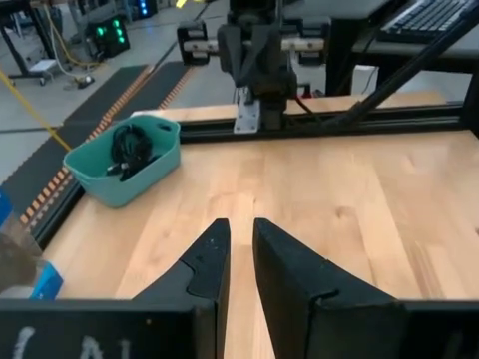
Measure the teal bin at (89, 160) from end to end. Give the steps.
Actual size ≈ 21.5 cm
Edge pixels: (84, 188), (174, 122)
Size in pixels = √((174 - 84)² + (188 - 122)²) = 112 px
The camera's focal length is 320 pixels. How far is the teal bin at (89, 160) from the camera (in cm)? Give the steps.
Distance = focal length · actual size / size in pixels = 320 · 21.5 / 112 = 61.4 cm
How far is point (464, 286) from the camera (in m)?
0.364
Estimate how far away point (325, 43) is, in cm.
37.2
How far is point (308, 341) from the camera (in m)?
0.061
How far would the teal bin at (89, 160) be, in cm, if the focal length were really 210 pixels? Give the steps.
Distance = focal length · actual size / size in pixels = 210 · 21.5 / 112 = 40.3 cm
